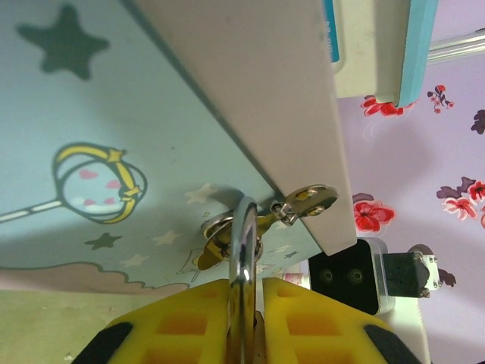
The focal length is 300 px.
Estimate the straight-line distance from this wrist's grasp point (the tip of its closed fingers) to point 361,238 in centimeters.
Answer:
9.7

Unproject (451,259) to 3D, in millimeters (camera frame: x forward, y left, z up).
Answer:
(569, -403, -150)

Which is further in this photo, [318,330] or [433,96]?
[433,96]

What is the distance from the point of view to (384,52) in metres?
0.24

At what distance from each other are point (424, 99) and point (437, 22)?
0.16 m

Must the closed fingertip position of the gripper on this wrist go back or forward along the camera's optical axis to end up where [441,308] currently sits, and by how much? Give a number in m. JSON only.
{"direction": "forward", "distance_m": 0.456}

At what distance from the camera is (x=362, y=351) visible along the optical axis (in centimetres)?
5.6

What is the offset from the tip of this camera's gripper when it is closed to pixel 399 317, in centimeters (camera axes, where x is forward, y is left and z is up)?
(6.3, -8.3, -4.3)

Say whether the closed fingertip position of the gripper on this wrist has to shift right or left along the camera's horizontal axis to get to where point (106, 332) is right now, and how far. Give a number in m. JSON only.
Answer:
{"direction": "left", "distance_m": 0.029}

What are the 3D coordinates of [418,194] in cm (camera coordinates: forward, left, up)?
(62.2, -37.1, -2.7)

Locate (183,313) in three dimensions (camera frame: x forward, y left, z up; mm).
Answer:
(70, 14, -31)

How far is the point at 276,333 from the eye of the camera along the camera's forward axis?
0.06 m

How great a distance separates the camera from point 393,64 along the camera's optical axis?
244 millimetres

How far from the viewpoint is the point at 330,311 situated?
0.231 feet

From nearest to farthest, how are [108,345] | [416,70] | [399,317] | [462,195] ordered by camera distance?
[108,345] < [399,317] < [416,70] < [462,195]

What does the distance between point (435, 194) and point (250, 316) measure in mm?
677

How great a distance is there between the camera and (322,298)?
3.00 inches

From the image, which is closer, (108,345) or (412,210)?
(108,345)

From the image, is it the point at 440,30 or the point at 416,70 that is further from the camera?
the point at 440,30

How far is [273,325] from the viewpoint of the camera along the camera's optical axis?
64 mm

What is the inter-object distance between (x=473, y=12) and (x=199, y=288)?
0.80m

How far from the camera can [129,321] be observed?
6.5 cm

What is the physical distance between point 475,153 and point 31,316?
2.475 feet

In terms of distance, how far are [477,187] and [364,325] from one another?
27.05 inches

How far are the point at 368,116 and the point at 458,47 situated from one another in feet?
0.77

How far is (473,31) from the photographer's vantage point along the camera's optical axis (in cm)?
64.0

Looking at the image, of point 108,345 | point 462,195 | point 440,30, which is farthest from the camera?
point 440,30
